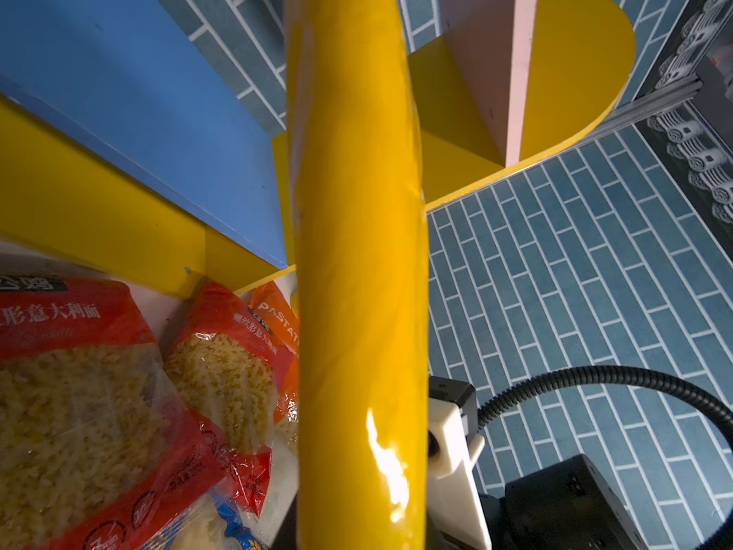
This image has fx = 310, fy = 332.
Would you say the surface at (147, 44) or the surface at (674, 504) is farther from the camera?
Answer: surface at (674, 504)
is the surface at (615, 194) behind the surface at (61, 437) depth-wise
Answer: yes
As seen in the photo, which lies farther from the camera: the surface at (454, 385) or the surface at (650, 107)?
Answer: surface at (650, 107)
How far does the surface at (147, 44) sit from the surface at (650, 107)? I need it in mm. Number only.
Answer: 980
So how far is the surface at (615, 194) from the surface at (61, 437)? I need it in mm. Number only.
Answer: 985
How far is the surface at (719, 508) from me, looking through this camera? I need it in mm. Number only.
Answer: 534
